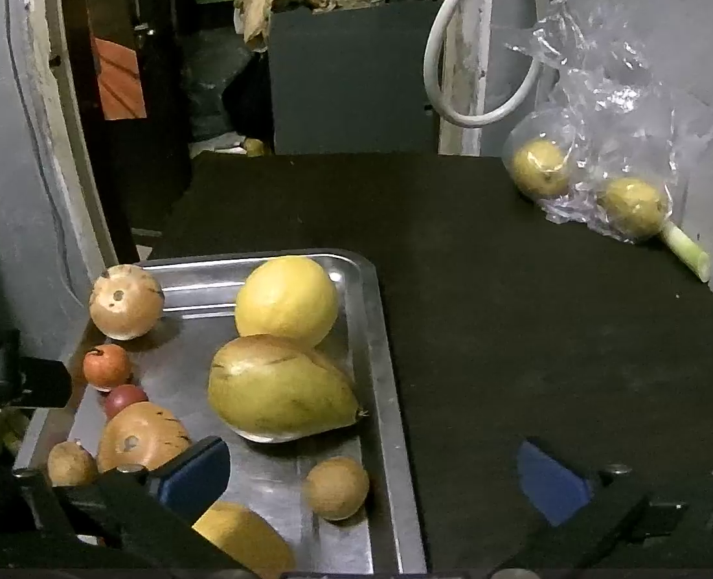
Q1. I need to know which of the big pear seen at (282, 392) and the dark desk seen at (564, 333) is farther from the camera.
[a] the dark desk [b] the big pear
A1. a

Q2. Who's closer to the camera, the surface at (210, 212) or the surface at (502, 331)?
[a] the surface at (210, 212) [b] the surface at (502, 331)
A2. b

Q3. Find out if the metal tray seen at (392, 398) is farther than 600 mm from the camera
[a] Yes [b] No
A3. b

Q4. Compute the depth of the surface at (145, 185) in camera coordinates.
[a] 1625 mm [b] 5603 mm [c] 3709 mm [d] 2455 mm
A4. a

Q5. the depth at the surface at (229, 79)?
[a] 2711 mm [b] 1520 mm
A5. b

